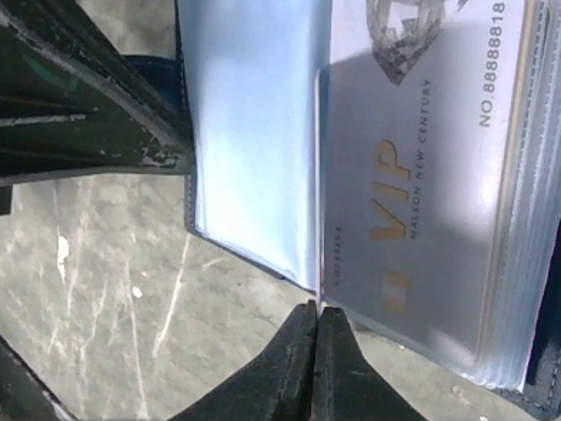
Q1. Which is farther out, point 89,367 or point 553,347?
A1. point 89,367

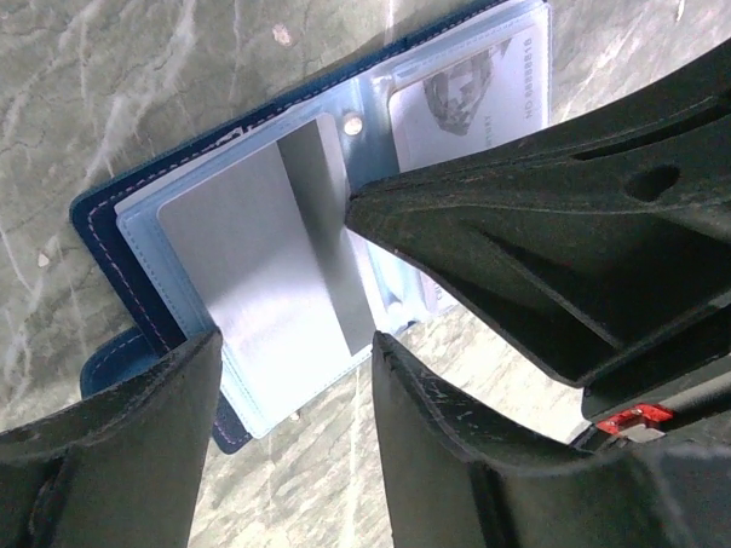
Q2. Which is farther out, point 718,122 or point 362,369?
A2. point 362,369

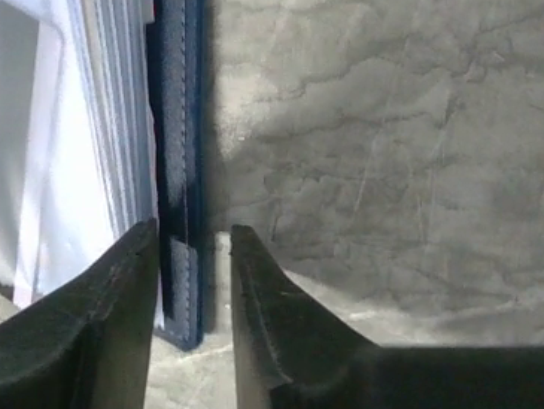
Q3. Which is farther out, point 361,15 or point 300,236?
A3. point 300,236

